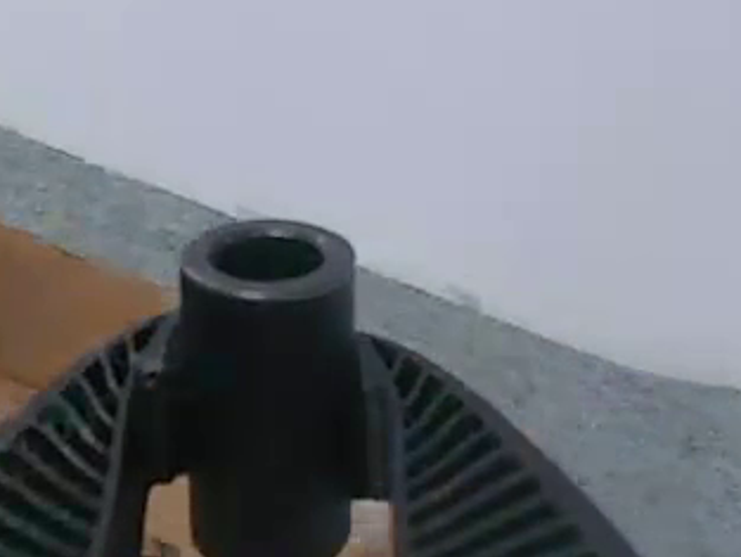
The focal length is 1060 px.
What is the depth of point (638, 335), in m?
0.410
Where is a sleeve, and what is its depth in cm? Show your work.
Location: (268, 397)
Edges: (166, 399), (363, 399)
Size in the image = 363 − 166 = 197 px
Physical size ≈ 2.1 cm
Distance = focal length × physical size / size in the image = 1060 × 2.1 / 197 = 11.3 cm
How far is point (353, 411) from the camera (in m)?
0.118
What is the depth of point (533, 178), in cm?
40.4
